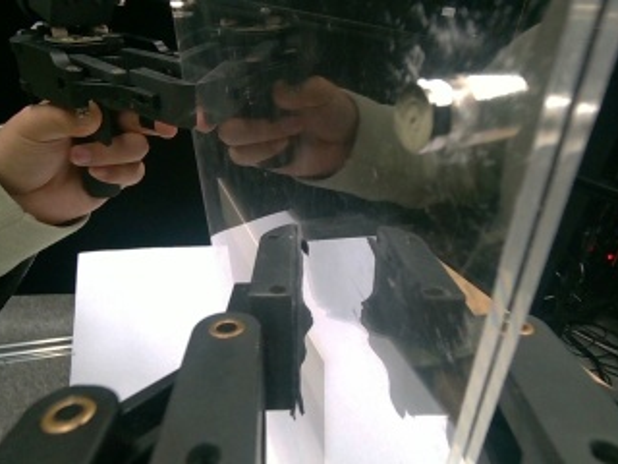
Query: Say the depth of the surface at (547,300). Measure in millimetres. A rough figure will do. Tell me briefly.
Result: About 1708 mm from the camera.
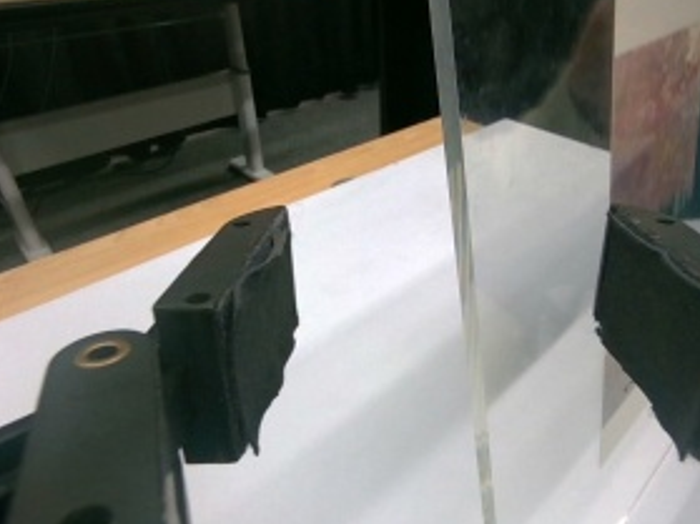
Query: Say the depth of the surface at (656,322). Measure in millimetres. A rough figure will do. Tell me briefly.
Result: About 85 mm from the camera.
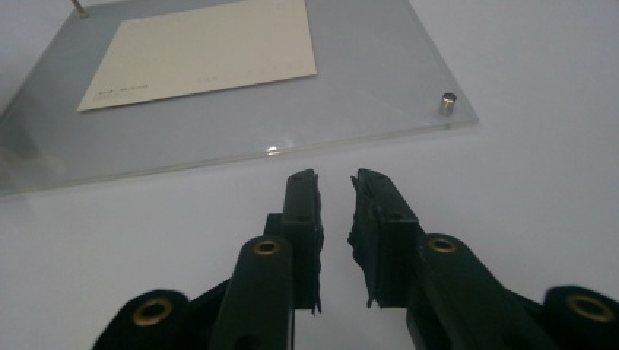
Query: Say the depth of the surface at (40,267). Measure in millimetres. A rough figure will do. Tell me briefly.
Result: About 168 mm from the camera.
